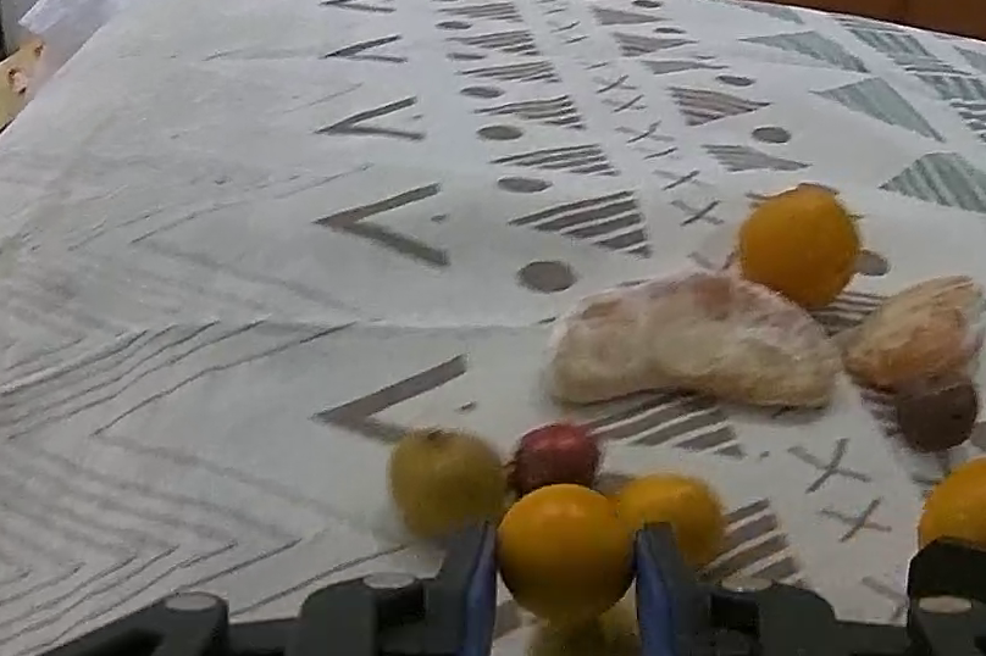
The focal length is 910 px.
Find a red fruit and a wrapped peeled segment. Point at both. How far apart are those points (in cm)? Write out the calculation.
Red fruit: pixel (554, 455), depth ≈ 21.4 cm
Wrapped peeled segment: pixel (918, 333), depth ≈ 27.8 cm
Gap in the image plane ≈ 11.9 cm
Depth gap = 27.8 − 21.4 = 6.4 cm
Distance = √(gap in the image plane² + depth gap²) = √(11.9² + 6.4²) = 13.5 cm
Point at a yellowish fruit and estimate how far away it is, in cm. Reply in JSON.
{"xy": [568, 556], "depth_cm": 14.7}
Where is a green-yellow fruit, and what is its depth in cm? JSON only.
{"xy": [444, 482], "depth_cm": 20.5}
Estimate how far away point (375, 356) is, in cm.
26.0
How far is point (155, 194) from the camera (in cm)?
30.9
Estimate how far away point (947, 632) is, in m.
0.09
